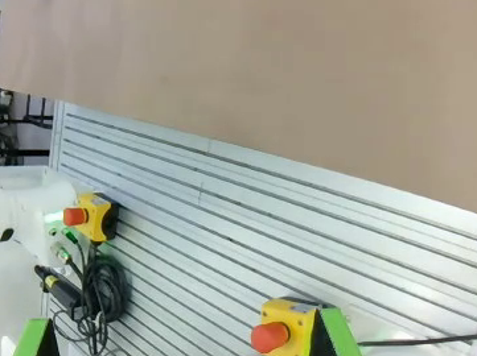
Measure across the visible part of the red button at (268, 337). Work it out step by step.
Physical size ~ 4.9 cm
Endpoints: (251, 340), (289, 335)
Size in pixels = sqrt((289 - 251)**2 + (340 - 335)**2) = 38 px
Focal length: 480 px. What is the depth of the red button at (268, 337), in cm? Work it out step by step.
Distance = focal length * physical size / size in pixels = 480 * 4.9 / 38 = 61.9 cm
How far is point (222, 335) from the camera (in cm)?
77.3
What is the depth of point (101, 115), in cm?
99.4
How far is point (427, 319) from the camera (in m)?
0.517
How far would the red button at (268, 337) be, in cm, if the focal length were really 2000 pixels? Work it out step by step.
Distance = focal length * physical size / size in pixels = 2000 * 4.9 / 38 = 257.9 cm
